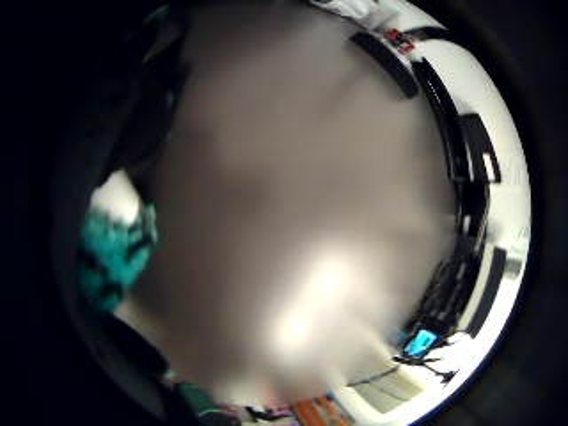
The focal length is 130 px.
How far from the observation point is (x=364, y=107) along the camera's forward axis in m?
0.09

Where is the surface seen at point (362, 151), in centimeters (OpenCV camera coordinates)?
(5.9, -4.3, 9.3)

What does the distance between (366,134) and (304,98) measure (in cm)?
5.7

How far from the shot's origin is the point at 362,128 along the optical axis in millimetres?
91

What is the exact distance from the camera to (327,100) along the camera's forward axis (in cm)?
8.6

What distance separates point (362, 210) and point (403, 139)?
90 millimetres

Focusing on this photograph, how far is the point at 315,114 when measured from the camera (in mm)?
85

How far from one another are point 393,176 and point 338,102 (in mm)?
79

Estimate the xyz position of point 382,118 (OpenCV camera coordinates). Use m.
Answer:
(0.087, -0.081, 0.093)

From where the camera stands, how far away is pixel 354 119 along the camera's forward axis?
0.296ft

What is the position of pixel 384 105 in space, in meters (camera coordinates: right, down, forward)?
(0.099, -0.103, 0.097)

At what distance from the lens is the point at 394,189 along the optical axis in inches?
3.84

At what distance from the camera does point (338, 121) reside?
0.09 metres

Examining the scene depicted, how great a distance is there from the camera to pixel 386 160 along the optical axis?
94mm

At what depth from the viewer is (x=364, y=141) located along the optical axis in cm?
9.2
